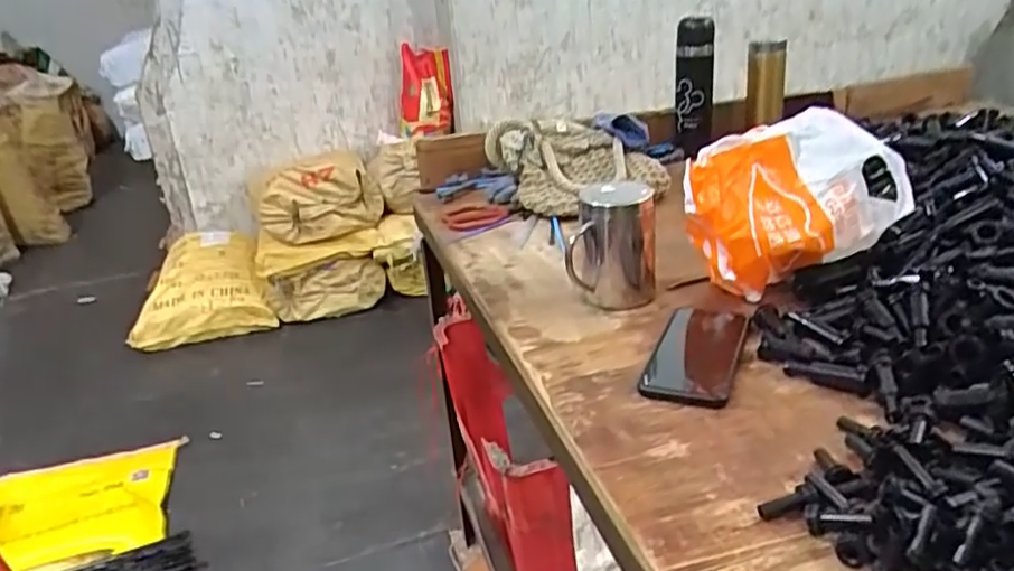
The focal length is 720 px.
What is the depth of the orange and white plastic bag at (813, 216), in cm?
72.1
